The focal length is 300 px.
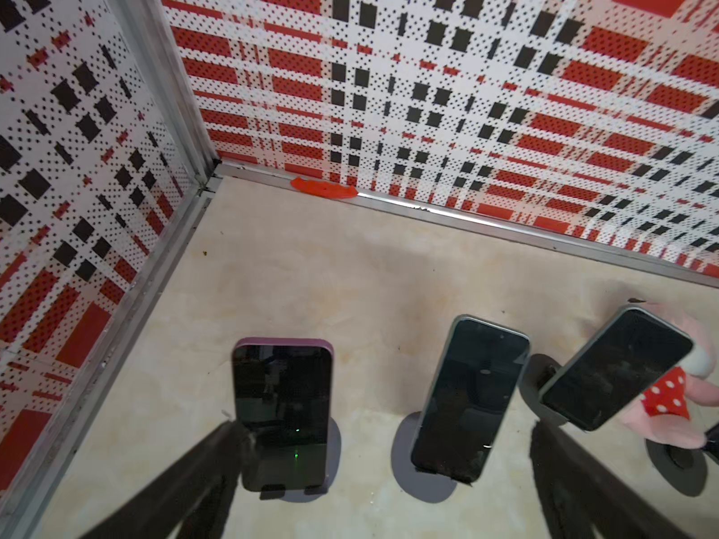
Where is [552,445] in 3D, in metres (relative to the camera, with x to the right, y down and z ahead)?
(0.053, 0.045, 0.079)

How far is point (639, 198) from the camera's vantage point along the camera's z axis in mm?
475

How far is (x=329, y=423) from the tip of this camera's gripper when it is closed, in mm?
176

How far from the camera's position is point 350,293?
43.8cm

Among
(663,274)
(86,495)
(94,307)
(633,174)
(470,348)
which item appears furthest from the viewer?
(663,274)

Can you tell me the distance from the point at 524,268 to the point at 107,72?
23.88 inches

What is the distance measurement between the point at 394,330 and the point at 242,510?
0.243 metres

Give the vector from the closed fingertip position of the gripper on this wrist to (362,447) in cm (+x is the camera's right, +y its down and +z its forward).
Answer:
(-0.2, 14.0, 25.6)

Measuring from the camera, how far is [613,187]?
471 mm

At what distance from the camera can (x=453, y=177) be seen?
51.9cm

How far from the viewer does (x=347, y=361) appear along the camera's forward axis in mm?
393

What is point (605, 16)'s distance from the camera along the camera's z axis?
295 millimetres

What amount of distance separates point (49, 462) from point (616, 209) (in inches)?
33.75

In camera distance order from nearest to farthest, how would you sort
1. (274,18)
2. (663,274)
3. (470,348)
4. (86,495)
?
(470,348) < (86,495) < (274,18) < (663,274)

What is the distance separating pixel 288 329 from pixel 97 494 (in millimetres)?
222

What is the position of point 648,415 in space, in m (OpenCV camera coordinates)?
(0.355, 0.169, 0.343)

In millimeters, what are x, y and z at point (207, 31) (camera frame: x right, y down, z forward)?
(-184, -272, 386)

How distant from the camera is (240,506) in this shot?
0.318 metres

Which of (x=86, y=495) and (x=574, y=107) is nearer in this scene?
(x=86, y=495)

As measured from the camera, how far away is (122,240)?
434mm

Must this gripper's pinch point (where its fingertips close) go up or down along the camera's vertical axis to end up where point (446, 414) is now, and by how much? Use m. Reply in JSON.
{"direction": "down", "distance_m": 0.074}

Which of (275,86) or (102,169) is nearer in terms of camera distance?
(102,169)

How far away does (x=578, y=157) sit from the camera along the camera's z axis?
1.438 feet

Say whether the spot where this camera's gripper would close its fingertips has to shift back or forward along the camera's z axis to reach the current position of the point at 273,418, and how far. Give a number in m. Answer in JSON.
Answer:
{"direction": "forward", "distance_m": 0.153}

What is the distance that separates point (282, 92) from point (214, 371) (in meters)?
0.357

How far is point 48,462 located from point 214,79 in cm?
46.2

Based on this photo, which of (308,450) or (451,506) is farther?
(451,506)
